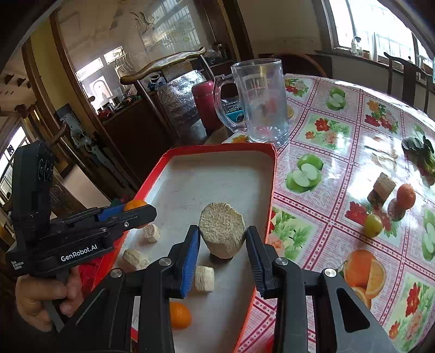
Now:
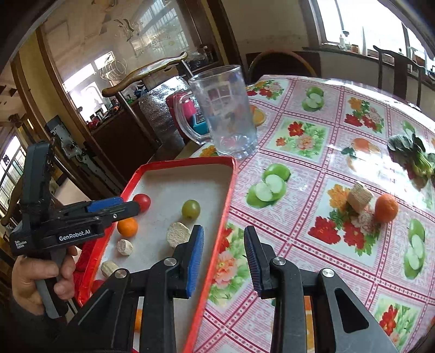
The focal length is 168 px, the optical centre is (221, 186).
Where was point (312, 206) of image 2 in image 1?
[345, 192]
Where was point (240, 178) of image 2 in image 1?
[276, 166]
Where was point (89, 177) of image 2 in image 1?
[97, 168]
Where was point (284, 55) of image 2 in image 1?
[296, 57]
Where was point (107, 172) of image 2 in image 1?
[116, 163]
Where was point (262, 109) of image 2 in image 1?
[289, 104]
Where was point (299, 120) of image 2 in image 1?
[324, 117]
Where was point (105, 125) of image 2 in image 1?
[117, 116]
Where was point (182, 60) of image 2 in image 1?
[201, 54]
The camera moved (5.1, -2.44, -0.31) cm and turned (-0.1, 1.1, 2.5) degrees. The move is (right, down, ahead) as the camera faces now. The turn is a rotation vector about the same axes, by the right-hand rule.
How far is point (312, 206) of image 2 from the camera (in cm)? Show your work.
Same point in image 1: (345, 192)
Lens distortion: too large to triangulate
Depth by eye ≈ 19.0 cm
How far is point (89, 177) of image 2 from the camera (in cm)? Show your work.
Same point in image 1: (97, 168)
Lens distortion: too large to triangulate
Depth by eye ≈ 88.8 cm
